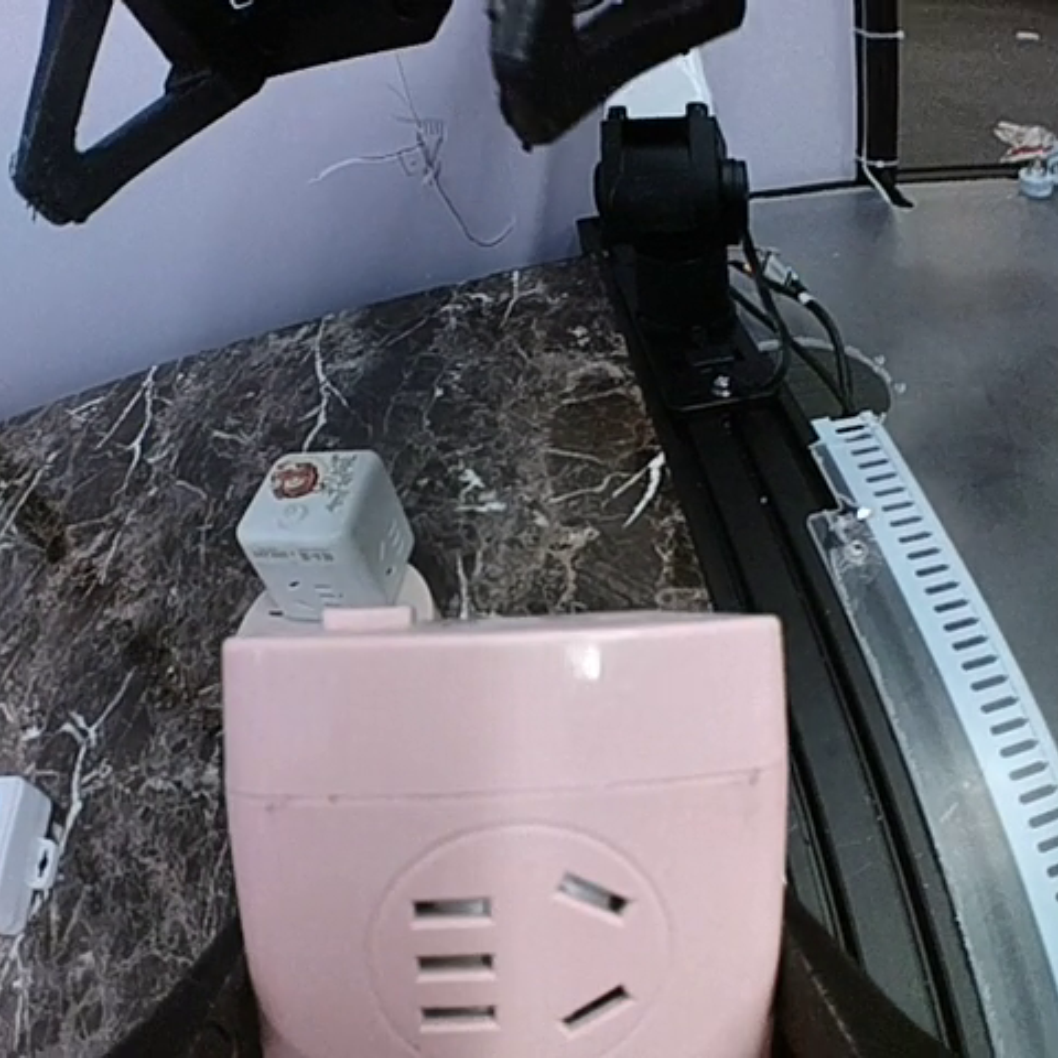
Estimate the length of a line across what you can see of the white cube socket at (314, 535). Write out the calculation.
True size ~ 7.5 cm
Endpoints: (242, 552), (403, 515)
Size in pixels = sqrt((403 - 242)**2 + (552 - 515)**2) = 165 px
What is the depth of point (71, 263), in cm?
63.7
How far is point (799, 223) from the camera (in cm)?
58.0
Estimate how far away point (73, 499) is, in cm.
52.2
